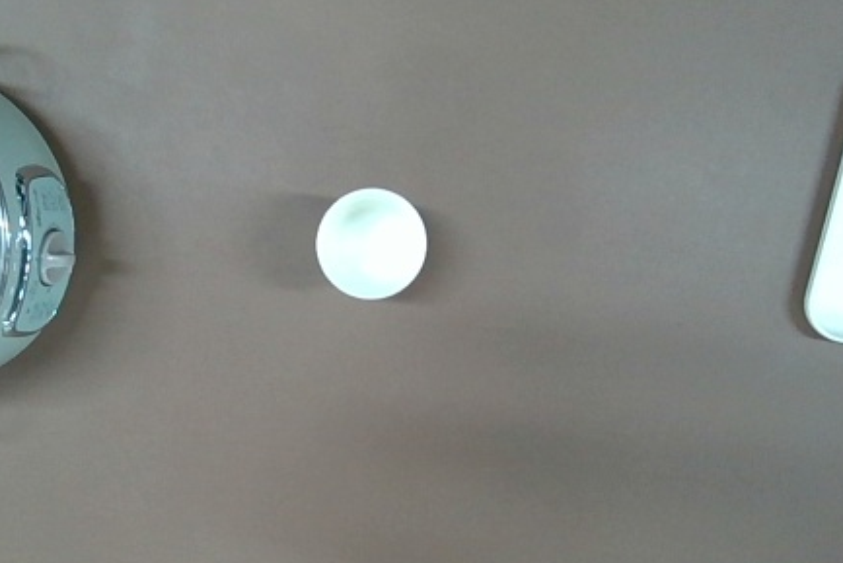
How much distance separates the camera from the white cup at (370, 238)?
approximately 21.9 in

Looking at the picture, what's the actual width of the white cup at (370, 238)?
approximately 3.1 in

